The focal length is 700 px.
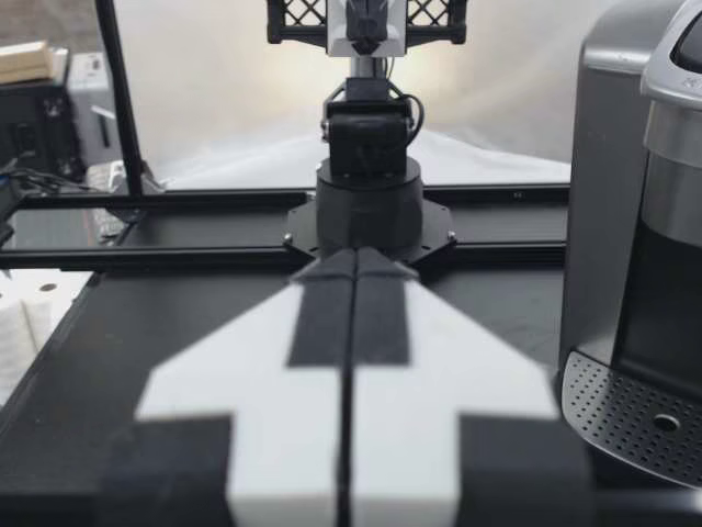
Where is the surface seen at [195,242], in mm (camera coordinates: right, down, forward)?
(-186, -39, 855)

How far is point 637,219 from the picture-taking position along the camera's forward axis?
50.1 cm

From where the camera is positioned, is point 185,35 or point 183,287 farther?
point 185,35

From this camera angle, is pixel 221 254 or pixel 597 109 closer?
pixel 597 109

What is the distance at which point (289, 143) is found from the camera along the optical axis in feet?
3.491

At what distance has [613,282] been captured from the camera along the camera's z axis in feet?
1.768

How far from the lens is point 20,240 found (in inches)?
33.99

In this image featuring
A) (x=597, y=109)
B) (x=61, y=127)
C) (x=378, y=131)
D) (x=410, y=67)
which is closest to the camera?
(x=597, y=109)

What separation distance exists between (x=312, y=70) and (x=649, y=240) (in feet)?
2.124

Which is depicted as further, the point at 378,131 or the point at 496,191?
the point at 496,191

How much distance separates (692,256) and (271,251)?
18.01 inches

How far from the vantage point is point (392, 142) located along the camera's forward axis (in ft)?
2.430

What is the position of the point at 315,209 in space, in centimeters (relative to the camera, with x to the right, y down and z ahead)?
(-3.7, -7.3, 79.1)

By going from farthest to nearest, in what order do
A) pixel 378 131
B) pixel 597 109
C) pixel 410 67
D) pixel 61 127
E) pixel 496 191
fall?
pixel 61 127, pixel 410 67, pixel 496 191, pixel 378 131, pixel 597 109

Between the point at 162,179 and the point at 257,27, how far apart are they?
25.5cm

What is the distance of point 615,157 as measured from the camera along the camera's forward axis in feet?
1.632

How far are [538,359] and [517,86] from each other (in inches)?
20.45

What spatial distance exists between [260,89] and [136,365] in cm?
53.0

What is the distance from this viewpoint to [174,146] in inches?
40.19

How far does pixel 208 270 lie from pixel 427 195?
0.994ft

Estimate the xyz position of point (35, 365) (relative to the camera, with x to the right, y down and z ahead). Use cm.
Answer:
(-28.7, 8.4, 64.1)

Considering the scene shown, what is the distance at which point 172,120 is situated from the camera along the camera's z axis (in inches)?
39.58

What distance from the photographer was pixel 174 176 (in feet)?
3.388
